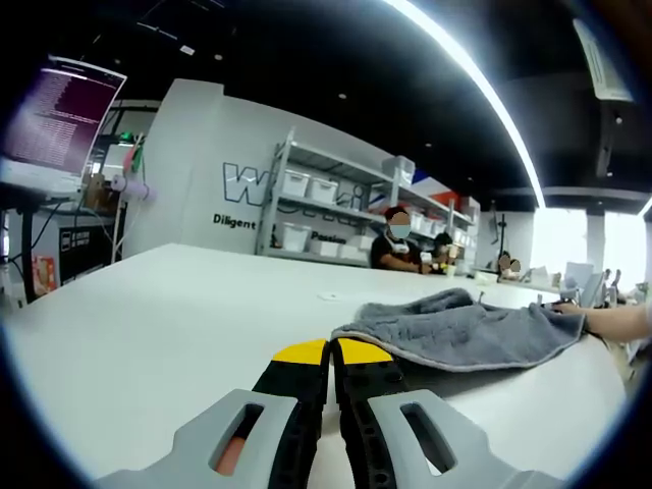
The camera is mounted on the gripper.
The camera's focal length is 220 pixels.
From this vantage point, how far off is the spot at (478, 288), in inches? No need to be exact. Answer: Around 39 inches.
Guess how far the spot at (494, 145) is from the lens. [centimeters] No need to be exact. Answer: The depth is 246 centimeters.
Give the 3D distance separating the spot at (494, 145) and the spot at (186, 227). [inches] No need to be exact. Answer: Somewhere around 180 inches.
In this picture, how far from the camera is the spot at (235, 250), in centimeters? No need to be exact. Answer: About 247 centimeters from the camera.
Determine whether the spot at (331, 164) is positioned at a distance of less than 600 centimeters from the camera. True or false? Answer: true
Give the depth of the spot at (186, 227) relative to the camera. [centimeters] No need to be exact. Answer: The camera is 214 centimeters from the spot at (186, 227).
